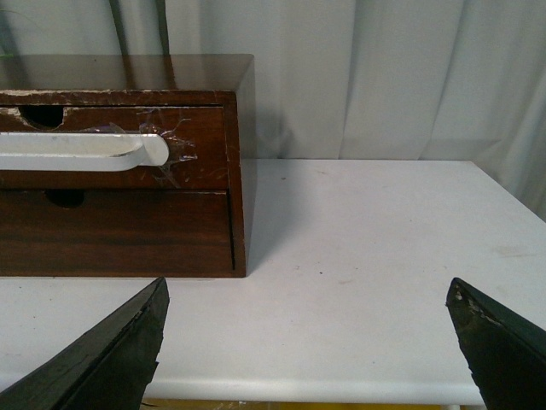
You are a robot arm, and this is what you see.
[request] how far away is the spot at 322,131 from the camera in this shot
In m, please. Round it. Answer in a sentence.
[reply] The spot at 322,131 sits about 0.63 metres away.
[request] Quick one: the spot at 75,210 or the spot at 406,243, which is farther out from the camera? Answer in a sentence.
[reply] I think the spot at 406,243.
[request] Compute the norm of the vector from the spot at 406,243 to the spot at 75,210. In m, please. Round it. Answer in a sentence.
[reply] That's roughly 0.40 metres.
